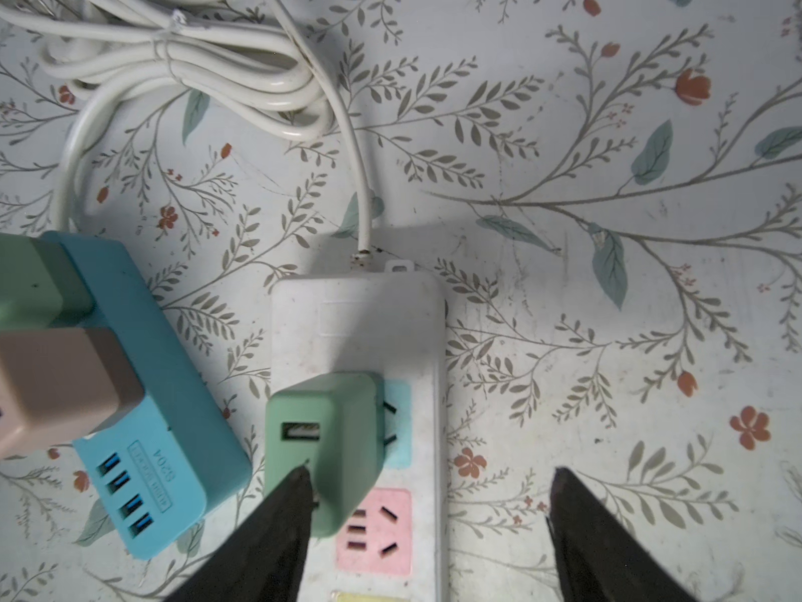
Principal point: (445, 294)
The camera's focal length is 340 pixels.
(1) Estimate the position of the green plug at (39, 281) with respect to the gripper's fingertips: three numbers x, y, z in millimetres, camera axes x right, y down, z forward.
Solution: [-171, -55, 54]
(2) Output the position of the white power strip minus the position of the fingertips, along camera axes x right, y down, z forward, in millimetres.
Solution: [-30, -39, 54]
